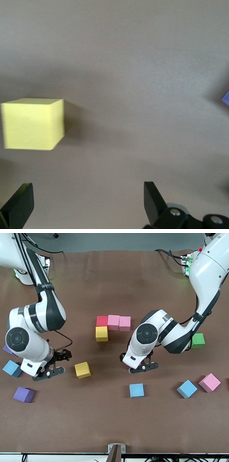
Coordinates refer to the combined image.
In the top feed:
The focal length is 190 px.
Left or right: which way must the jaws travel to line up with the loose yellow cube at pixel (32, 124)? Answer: Left.
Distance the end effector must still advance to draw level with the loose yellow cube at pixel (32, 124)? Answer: 8.2 cm.
